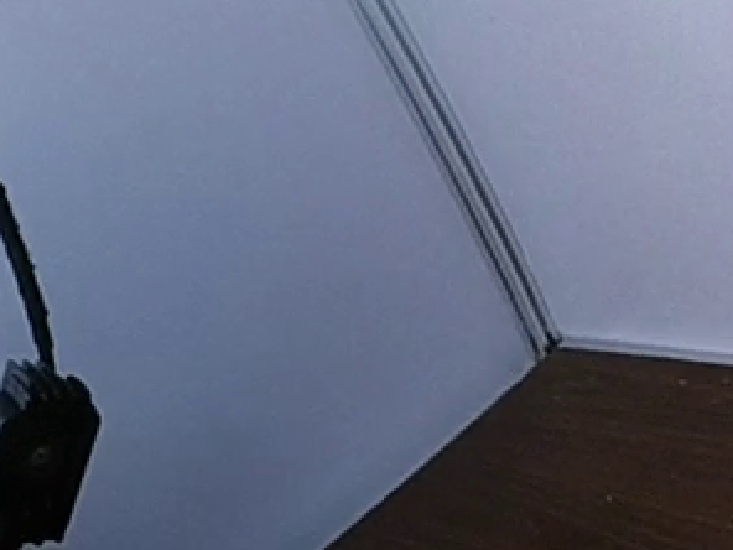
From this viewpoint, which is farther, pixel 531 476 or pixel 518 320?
pixel 518 320

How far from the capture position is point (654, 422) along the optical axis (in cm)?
70.0

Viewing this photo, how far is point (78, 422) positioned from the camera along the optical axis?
0.765 feet

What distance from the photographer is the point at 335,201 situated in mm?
849

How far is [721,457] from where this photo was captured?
612 mm

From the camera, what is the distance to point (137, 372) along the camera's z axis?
734mm

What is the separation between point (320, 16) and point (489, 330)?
1.282ft

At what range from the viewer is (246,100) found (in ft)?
2.631

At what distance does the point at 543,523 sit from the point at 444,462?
6.93 inches

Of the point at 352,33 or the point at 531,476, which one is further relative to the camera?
the point at 352,33

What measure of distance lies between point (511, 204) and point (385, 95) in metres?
0.178

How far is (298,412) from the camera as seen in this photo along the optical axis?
32.21 inches

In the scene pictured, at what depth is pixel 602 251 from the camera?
0.830 metres

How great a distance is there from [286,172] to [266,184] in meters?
0.026

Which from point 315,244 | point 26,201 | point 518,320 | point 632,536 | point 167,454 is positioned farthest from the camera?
point 518,320

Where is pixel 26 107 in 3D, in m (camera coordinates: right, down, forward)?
(-0.294, -0.154, 0.689)

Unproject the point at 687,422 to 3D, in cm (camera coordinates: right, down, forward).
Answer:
(27.5, 11.8, 67.6)

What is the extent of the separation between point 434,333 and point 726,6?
47.1 centimetres

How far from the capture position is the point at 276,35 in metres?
0.820

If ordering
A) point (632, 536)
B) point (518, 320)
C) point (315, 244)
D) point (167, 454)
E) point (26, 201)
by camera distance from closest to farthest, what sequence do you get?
point (632, 536) → point (26, 201) → point (167, 454) → point (315, 244) → point (518, 320)

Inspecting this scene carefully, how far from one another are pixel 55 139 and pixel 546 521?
52.8 centimetres

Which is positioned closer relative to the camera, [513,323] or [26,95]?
[26,95]

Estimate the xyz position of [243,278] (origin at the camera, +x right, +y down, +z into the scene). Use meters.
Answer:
(-0.116, 0.003, 0.793)
